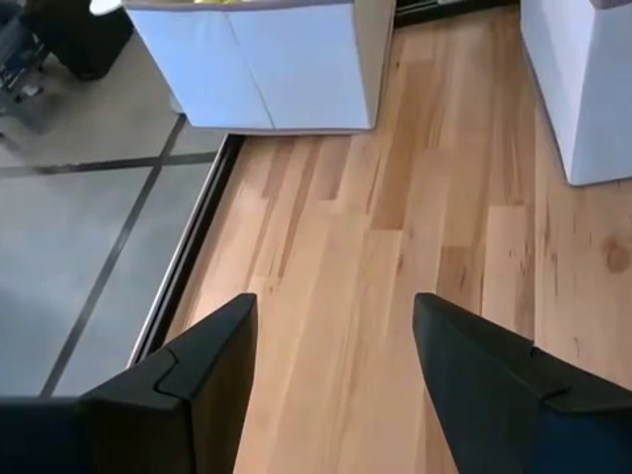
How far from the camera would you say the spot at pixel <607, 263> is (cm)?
38.9 cm
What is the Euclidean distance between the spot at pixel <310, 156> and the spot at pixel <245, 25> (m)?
0.196 m
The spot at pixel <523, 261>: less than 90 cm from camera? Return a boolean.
true
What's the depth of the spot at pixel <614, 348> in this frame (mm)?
352 mm
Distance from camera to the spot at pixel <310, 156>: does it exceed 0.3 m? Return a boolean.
true
